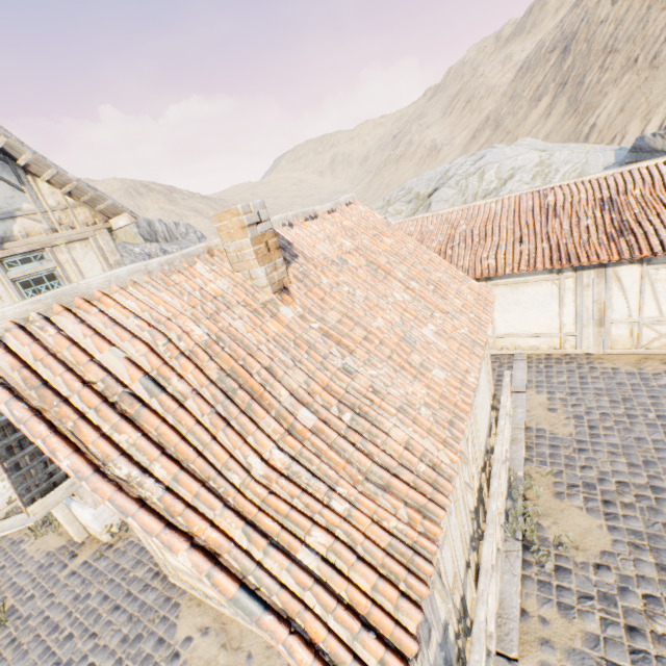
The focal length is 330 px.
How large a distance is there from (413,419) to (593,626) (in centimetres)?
388

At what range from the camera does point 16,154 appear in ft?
23.1

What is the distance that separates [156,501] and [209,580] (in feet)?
2.21

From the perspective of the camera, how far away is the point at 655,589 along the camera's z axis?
4680 mm

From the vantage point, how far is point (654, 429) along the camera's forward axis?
6.96 metres

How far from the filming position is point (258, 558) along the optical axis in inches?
98.7

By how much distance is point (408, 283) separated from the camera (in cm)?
644

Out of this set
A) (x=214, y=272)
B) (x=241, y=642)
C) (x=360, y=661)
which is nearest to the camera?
(x=360, y=661)

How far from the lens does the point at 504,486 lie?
247 inches

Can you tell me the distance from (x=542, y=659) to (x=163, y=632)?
6.11 m

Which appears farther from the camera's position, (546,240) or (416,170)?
(416,170)

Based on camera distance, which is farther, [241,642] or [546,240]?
[546,240]

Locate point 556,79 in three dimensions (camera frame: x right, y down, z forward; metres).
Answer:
(30.48, -34.60, 45.47)

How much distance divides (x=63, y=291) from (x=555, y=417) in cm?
953

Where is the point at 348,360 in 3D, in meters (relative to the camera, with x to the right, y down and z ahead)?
(0.20, 0.36, 4.35)

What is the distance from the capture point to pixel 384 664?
236 centimetres

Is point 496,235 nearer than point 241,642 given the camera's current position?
No

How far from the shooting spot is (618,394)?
805cm

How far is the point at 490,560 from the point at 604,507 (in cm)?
294

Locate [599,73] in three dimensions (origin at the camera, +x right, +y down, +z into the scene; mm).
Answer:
(30209, -29384, 37688)

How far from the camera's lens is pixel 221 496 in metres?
2.67

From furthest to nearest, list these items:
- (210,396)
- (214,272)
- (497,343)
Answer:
(497,343)
(214,272)
(210,396)

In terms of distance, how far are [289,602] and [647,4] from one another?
61.0 metres
